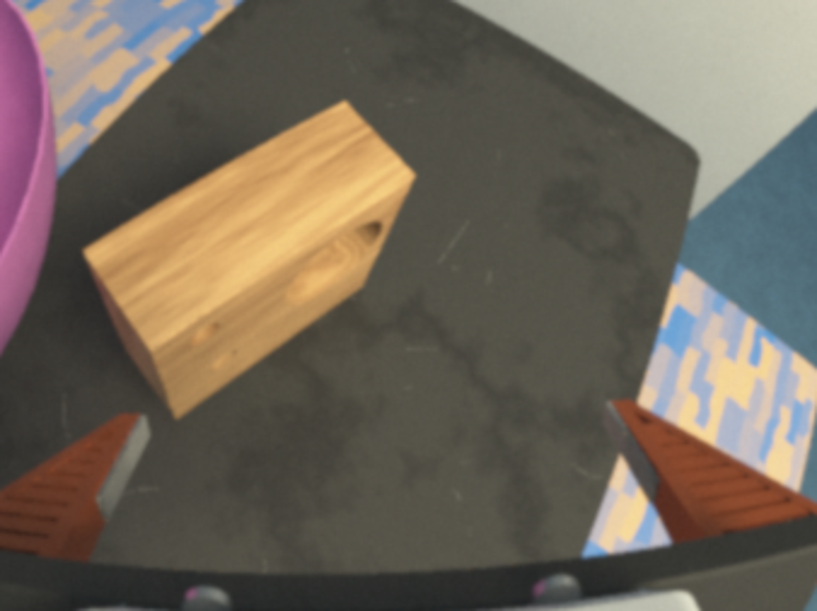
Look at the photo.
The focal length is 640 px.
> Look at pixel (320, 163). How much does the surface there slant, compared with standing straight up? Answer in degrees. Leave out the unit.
90
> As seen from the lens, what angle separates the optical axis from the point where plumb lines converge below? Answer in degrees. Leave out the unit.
27
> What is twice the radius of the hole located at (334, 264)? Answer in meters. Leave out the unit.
0.042
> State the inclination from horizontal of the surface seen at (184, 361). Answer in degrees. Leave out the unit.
90
